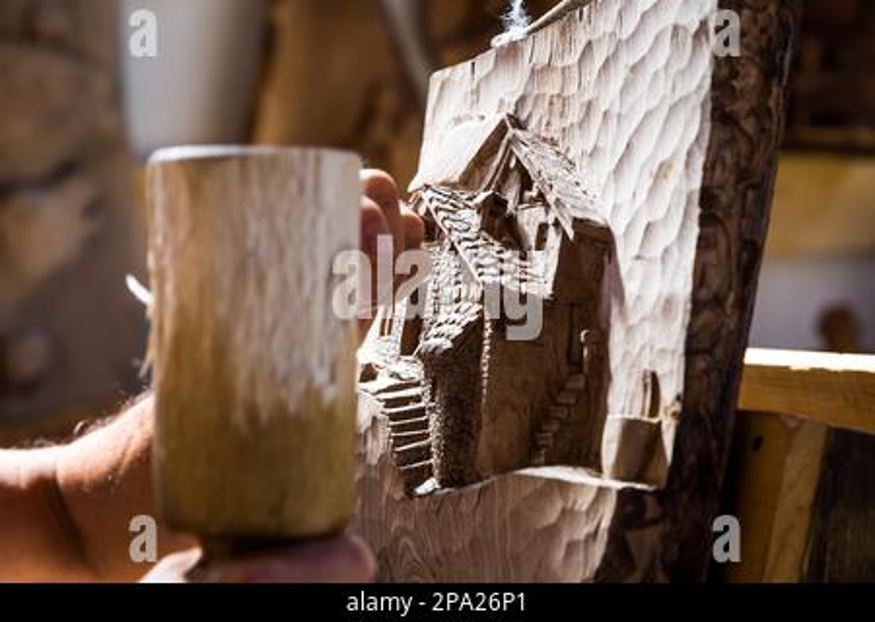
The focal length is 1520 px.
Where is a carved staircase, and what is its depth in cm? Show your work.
Position in the image: (409, 432)
Endpoints: (401, 383), (417, 486)
Span in pixels = sqrt((417 - 401)**2 + (486 - 383)**2) = 104 px
Actual span ~ 6.0 cm
Distance from the camera = focal length * actual span / span in pixels = 1520 * 6.0 / 104 = 87.7 cm
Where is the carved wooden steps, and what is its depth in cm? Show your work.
Position in the image: (557, 418)
Endpoints: (531, 465), (580, 374)
Span in pixels = sqrt((580 - 531)**2 + (465 - 374)**2) = 103 px
Actual span ~ 5.4 cm
Distance from the camera = focal length * actual span / span in pixels = 1520 * 5.4 / 103 = 79.7 cm
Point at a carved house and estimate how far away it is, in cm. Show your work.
Position in the image: (500, 315)
Endpoints: (481, 479), (520, 129)
Span in pixels = sqrt((520 - 481)**2 + (479 - 129)**2) = 352 px
Actual span ~ 19.1 cm
Distance from the camera = focal length * actual span / span in pixels = 1520 * 19.1 / 352 = 82.5 cm
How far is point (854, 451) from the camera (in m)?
0.816
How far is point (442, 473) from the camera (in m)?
0.843
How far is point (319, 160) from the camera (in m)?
0.674
